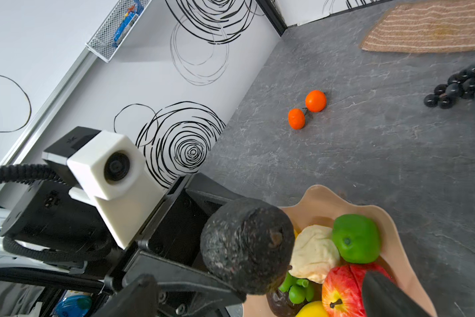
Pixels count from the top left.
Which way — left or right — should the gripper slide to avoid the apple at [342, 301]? Left.
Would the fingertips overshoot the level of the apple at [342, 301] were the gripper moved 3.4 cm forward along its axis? No.
